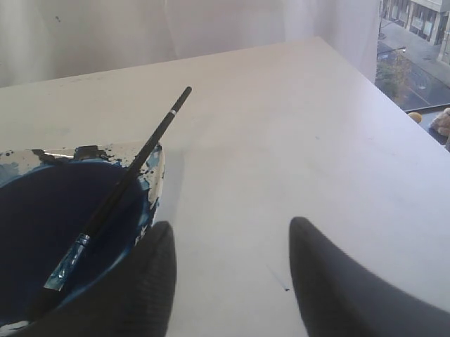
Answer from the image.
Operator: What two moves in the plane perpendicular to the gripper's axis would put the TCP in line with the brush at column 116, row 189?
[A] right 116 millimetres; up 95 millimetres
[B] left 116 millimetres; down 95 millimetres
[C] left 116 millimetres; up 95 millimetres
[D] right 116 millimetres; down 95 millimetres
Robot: [B] left 116 millimetres; down 95 millimetres
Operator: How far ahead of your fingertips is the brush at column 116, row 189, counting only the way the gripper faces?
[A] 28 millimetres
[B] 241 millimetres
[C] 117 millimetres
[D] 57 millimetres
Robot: [B] 241 millimetres
